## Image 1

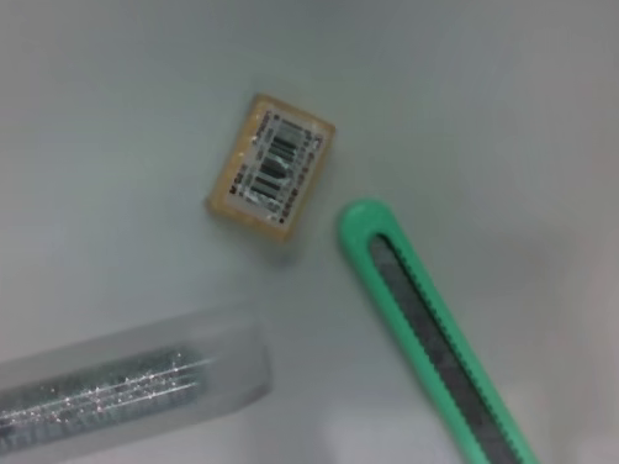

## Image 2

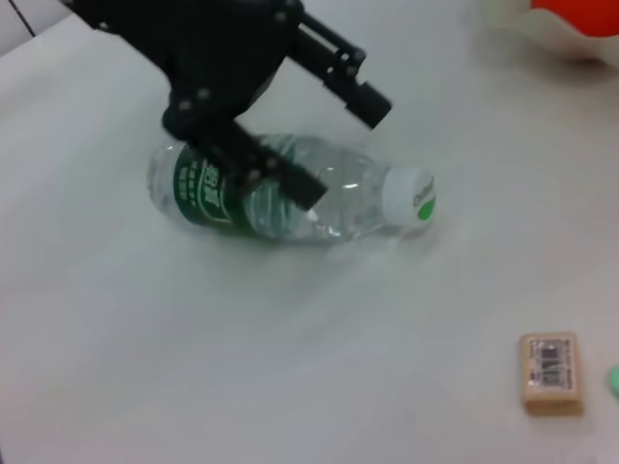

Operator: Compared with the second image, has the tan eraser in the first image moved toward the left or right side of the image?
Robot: left
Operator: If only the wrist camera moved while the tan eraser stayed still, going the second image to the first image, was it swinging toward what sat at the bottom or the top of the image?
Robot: the bottom
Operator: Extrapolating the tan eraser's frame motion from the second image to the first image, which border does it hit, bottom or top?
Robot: top
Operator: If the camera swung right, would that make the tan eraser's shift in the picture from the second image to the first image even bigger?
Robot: yes
